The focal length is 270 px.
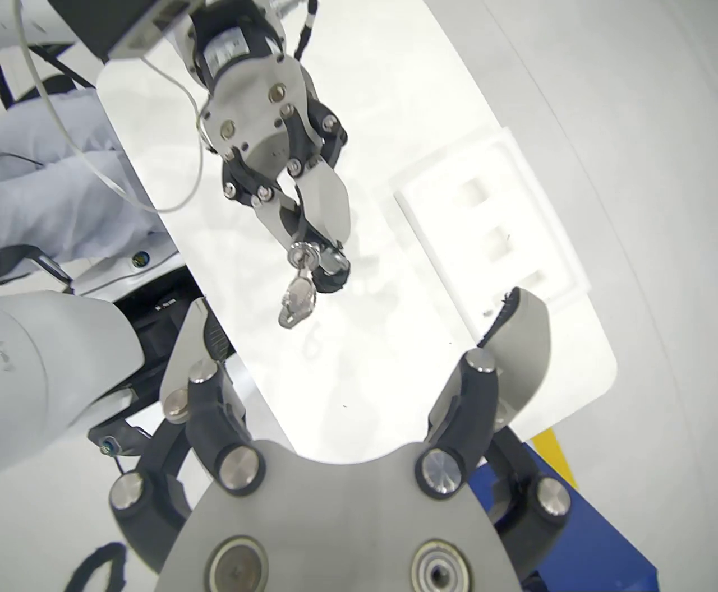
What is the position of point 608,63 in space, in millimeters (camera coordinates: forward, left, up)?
(1022, -1140, 984)

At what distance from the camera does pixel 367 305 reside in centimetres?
47.2

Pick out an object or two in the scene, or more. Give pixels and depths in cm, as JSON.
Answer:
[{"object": "white foam tray", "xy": [493, 224], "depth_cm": 43.2}]

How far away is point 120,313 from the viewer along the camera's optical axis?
1.553 feet

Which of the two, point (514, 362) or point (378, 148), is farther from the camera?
point (378, 148)

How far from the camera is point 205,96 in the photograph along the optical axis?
0.448m

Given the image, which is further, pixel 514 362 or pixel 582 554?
pixel 582 554

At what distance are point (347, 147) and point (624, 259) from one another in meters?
1.327

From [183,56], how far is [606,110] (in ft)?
5.270

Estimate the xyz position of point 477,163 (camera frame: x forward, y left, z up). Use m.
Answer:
(0.426, -0.206, 0.200)

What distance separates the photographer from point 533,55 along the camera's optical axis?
3.358 ft

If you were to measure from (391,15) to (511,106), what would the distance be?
87.2 cm

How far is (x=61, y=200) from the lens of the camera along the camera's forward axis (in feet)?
1.681

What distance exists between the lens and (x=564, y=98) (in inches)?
40.65

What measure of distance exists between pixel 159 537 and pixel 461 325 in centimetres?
48.4

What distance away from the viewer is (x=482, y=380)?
0.073m

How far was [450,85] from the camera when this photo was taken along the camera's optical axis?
451mm
